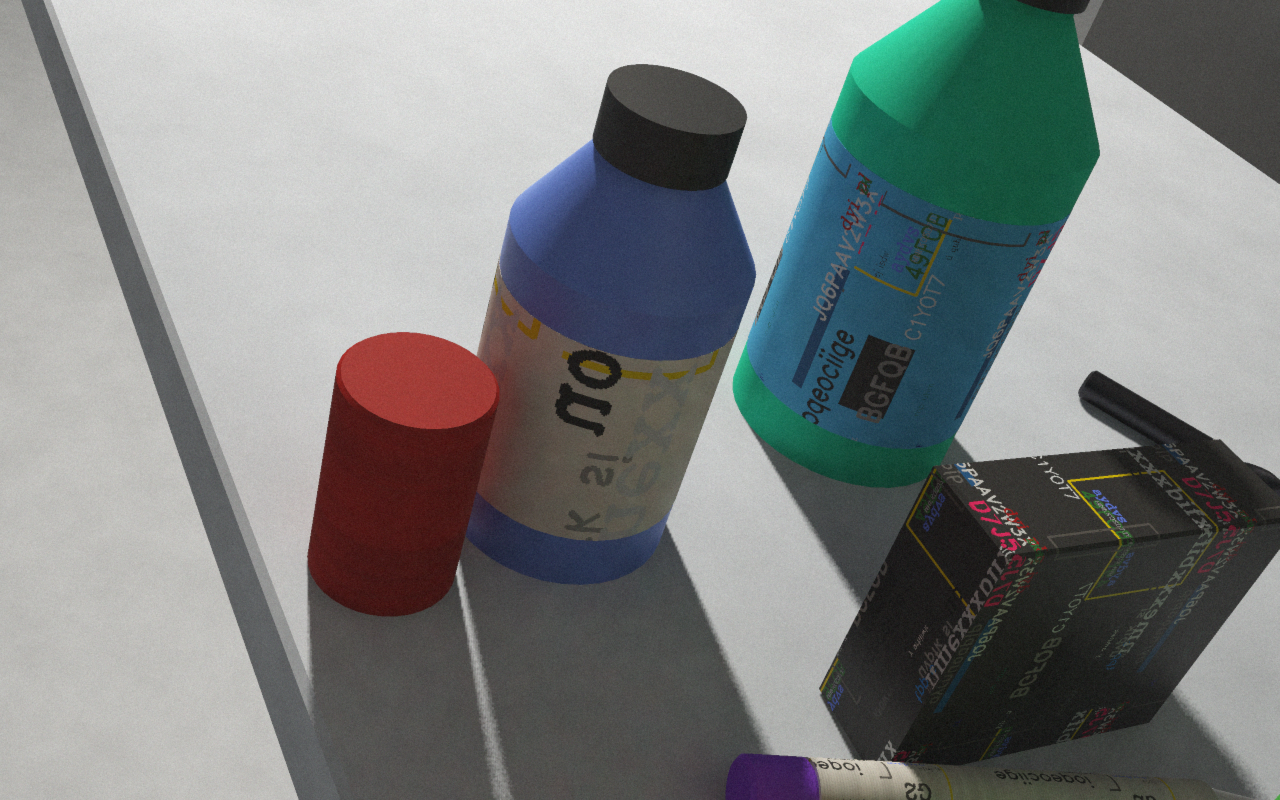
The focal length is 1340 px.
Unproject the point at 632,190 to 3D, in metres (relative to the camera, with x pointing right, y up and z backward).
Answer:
(-0.002, 0.043, -0.273)

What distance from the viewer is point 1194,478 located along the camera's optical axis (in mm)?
294

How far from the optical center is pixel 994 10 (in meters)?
0.323

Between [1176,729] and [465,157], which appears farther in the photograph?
[465,157]

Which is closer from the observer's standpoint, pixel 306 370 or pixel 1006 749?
pixel 1006 749

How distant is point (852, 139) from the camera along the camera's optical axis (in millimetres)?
341

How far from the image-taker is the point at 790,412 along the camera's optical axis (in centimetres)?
37.8

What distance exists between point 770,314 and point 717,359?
0.088 metres

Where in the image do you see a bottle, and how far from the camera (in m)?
(612, 330), 0.277 m

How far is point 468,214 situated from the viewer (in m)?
0.445

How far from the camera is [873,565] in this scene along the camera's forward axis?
1.170ft

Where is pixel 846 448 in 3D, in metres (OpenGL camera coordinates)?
(0.058, -0.014, -0.375)

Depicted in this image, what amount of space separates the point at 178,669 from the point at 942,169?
3.786 ft

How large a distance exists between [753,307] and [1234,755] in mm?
197

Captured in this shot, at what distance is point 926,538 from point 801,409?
0.102m

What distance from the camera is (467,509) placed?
0.292m

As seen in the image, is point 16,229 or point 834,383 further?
point 16,229

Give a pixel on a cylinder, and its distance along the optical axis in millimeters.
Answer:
(399, 471), 272 millimeters

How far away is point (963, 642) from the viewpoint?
0.270 metres
